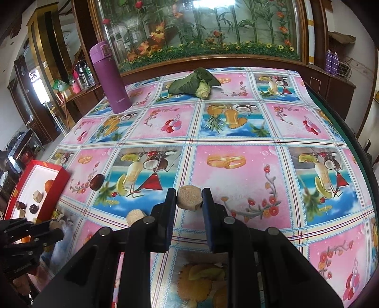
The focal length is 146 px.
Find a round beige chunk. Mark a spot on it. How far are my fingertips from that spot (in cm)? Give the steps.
Where the fingertips would meet: pixel (188, 196), depth: about 12.9 cm
Round beige chunk: pixel (190, 198), depth: about 11.8 cm
Ahead = object depth - fingertip depth = 11.8 - 12.9 = -1.1 cm
Right of the fingertips: about 0.1 cm
Down from the fingertips: about -0.1 cm
Distance = sqrt(ahead^2 + right^2 + down^2) = sqrt((-1.1)^2 + 0.1^2 + (-0.1)^2) = 1.1 cm
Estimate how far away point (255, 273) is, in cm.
4.1
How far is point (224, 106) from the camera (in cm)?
30.5
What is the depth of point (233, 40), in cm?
86.0
